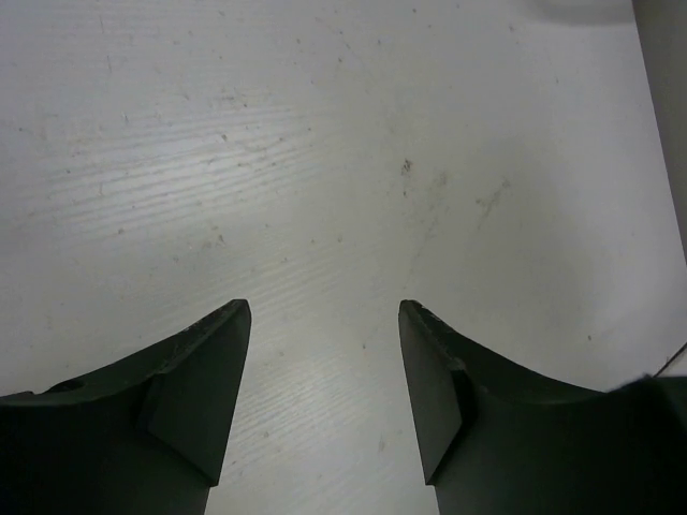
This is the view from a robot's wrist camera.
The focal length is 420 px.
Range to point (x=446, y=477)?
9.0 centimetres or so.
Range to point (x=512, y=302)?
31.9 centimetres or so.
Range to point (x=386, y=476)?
25.1 centimetres or so.
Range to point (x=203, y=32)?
20.5 centimetres or so.
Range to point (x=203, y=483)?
10.3 centimetres or so.
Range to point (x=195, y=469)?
9.7 centimetres or so.
